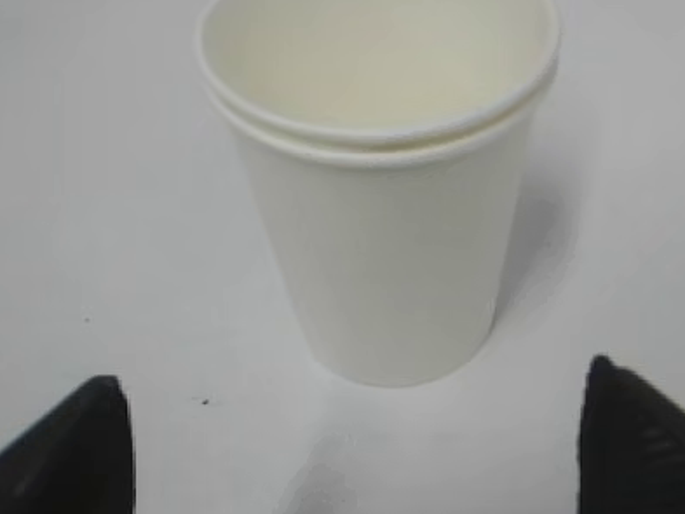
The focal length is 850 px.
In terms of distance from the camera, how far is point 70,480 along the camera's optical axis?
9.9 centimetres

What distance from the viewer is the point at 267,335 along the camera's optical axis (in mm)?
234

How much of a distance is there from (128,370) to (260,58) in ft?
0.309

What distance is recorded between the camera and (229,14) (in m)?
0.180

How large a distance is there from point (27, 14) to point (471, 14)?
251mm

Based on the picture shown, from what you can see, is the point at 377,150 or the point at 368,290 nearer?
the point at 377,150

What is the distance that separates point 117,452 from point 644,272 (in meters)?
0.169

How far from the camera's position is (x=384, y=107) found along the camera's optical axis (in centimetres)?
20.6

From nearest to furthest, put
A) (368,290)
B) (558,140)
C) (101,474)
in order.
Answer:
(101,474) → (368,290) → (558,140)

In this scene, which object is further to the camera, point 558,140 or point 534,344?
point 558,140

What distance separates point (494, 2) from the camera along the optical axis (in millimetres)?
183

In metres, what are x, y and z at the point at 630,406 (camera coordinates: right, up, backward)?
(0.035, -0.018, -0.105)

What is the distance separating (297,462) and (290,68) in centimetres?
9.3

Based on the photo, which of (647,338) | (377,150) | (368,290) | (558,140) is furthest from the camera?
(558,140)

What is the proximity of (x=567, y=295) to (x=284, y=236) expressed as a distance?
0.298 feet

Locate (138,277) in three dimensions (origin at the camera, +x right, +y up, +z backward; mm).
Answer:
(-60, -6, -254)

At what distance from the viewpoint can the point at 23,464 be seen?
9.3cm

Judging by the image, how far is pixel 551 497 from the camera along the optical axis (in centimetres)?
19.3

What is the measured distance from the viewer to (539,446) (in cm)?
20.2

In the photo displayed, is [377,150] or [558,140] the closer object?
[377,150]

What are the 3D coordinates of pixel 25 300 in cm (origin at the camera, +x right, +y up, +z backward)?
(-9.2, -1.3, -25.2)

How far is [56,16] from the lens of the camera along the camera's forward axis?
36.7 cm

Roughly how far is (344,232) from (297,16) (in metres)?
0.055
